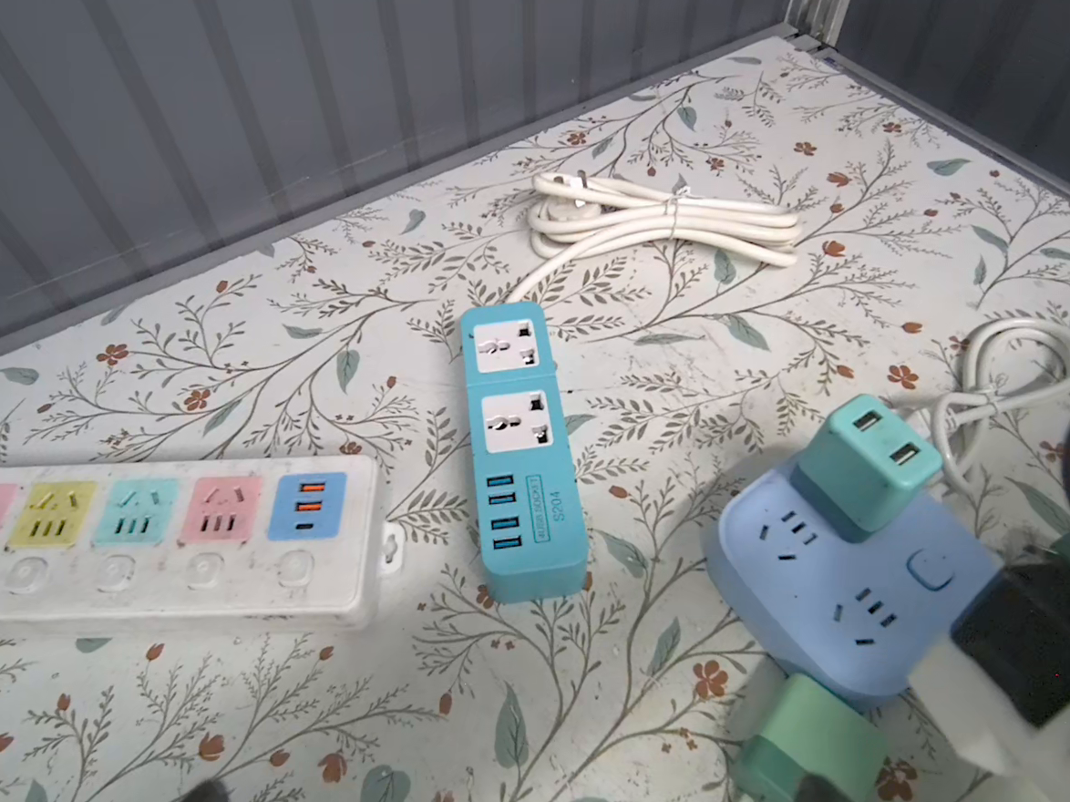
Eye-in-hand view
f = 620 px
Q: If the blue power strip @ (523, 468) and the plug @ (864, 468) swapped places, which way would the plug have to move across the image, right or left?
A: left
Q: If the robot turned its wrist camera as little as possible so that the plug just slipped out of view, would it turn left or right?
A: left
